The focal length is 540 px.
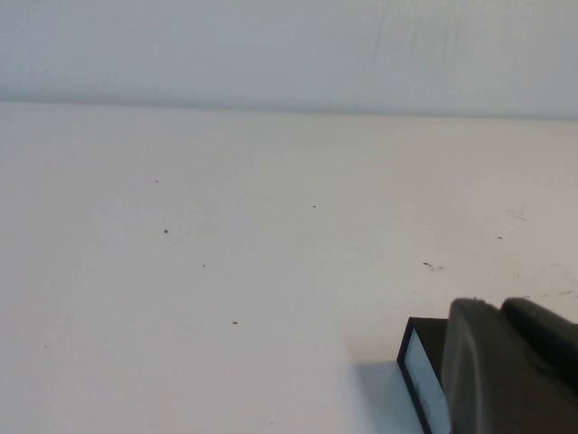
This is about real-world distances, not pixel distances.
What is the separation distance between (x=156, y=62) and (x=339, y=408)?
0.486m

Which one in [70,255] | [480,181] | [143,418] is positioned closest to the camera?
[143,418]

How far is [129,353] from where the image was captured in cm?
32.9

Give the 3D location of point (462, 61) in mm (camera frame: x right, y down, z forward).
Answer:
(228, -209, 706)

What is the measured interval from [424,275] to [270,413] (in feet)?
0.585

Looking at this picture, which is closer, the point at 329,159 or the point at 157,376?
the point at 157,376

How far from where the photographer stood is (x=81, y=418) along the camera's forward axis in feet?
0.947

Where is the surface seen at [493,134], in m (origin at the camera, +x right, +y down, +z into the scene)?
(0.265, -0.115, 0.699)

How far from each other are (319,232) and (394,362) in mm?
150

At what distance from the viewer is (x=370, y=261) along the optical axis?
431mm

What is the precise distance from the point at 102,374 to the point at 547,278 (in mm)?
331

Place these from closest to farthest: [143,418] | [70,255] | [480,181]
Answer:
1. [143,418]
2. [70,255]
3. [480,181]

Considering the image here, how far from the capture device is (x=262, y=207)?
0.489 metres

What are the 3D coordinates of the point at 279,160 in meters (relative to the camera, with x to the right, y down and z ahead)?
(-0.006, -0.068, 0.580)

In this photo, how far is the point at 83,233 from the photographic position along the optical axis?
428mm

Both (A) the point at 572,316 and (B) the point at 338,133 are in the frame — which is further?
(B) the point at 338,133

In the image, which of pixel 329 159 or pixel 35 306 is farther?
pixel 329 159

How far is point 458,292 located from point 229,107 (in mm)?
403

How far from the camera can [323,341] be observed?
349mm

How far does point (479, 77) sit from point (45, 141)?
21.11 inches

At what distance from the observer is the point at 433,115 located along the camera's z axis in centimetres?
74.0

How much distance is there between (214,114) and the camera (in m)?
0.688

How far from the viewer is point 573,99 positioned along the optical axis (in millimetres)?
760
